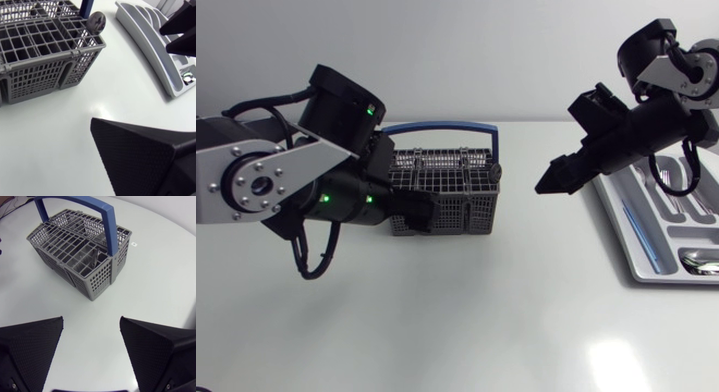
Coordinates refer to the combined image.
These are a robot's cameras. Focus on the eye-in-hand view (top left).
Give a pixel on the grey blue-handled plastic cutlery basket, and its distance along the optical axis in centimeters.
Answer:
[25,57], 18.3 centimeters

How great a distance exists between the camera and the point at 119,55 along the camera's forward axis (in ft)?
1.45

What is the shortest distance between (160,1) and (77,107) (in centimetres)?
85.3

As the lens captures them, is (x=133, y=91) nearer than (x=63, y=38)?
No

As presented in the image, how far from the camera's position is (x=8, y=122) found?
241 millimetres

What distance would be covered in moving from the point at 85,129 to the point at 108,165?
0.21 meters

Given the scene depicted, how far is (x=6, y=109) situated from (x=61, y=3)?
0.22 meters

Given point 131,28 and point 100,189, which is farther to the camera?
point 131,28

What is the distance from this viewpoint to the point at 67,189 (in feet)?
0.79

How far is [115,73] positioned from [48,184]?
0.931 feet

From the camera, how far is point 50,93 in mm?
300

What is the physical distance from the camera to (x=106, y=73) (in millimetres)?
385

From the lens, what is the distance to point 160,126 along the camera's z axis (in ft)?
1.29

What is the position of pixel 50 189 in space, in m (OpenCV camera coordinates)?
(-0.062, 0.150, 0.228)

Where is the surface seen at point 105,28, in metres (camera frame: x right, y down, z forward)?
(0.032, -0.208, 0.475)

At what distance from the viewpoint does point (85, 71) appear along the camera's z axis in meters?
0.30

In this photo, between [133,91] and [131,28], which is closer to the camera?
[133,91]

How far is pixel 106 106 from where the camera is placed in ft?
1.13
